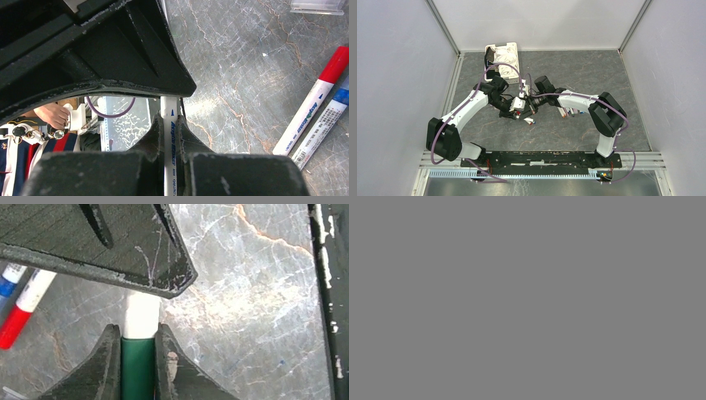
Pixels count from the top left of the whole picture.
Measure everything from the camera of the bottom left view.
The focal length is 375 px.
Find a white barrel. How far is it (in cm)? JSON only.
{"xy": [144, 311], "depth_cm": 12.5}
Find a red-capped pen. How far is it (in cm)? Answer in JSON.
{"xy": [22, 311], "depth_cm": 24.4}
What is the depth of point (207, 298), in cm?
26.4
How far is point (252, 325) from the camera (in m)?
0.269
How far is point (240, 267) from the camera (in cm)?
26.3
